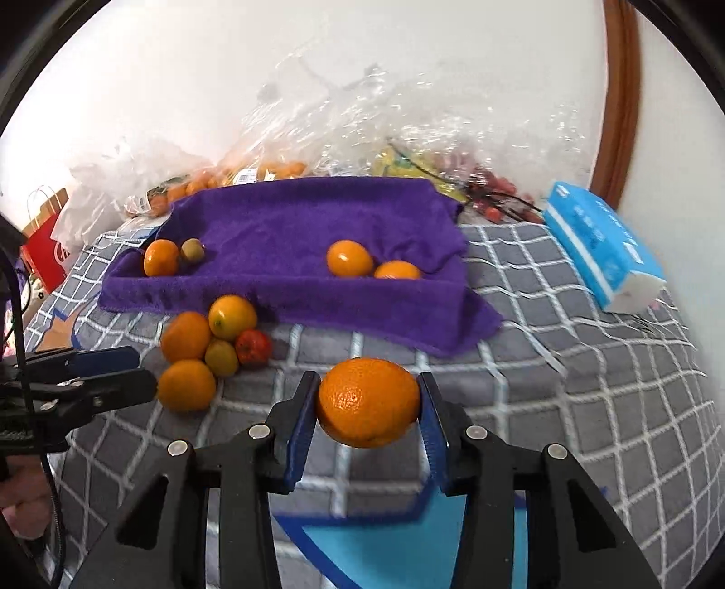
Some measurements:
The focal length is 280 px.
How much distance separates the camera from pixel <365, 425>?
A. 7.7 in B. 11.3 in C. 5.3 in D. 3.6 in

D

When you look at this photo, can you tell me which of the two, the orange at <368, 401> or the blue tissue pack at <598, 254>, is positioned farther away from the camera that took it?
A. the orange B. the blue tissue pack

B

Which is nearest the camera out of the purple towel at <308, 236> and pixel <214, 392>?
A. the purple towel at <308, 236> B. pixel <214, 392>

B

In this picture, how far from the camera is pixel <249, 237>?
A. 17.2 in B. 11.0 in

B

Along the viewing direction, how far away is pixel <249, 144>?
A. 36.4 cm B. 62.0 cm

A

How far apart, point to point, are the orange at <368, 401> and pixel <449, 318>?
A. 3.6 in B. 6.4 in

A

